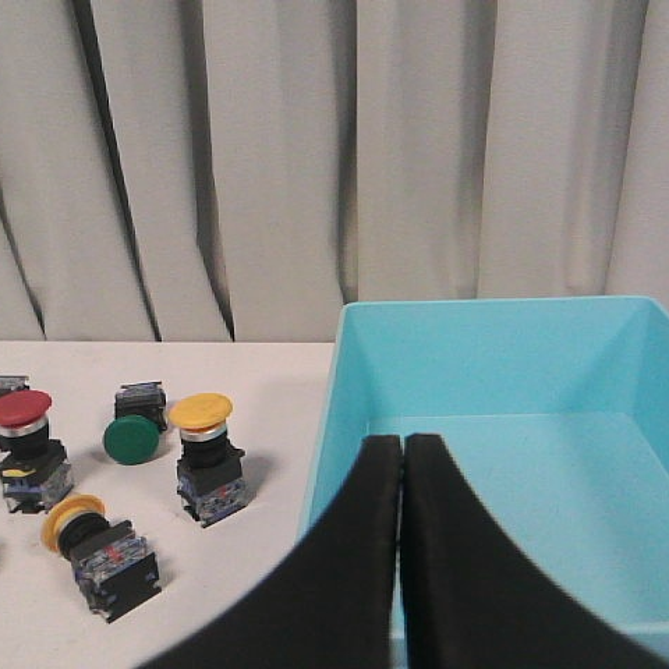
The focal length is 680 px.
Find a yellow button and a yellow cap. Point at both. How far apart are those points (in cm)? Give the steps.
Yellow button: at (198, 411), depth ≈ 43.1 cm
Yellow cap: at (77, 505), depth ≈ 42.0 cm
Difference in the image plane ≈ 8.9 cm
Depth difference = 43.1 - 42.0 = 1.1 cm
Straight-line distance = sqrt(difference in the image plane^2 + depth difference^2) = sqrt(8.9^2 + 1.1^2) = 9.0 cm
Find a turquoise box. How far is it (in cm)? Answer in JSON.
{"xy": [637, 474], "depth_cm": 49.4}
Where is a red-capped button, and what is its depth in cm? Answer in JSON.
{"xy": [16, 410], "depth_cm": 44.6}
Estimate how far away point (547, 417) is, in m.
0.559
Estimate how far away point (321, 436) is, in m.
0.356
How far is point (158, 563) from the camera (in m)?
0.421
